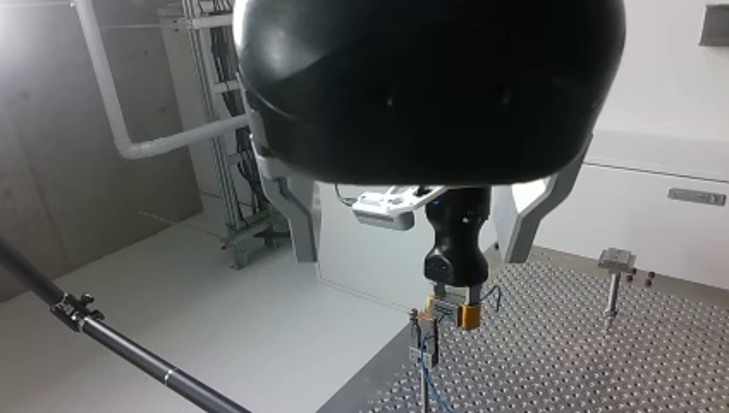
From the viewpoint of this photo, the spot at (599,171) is 4.4 feet away.
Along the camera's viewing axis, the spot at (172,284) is 7.5 feet out.
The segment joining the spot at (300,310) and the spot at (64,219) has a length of 4.0 feet.
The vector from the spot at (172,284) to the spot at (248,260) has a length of 1.1 feet.
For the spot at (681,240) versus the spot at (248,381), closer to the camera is the spot at (681,240).
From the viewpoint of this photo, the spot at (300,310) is 6.7 feet away.
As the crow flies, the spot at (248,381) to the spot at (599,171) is 4.0 feet.
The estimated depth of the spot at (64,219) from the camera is 7.9 feet.
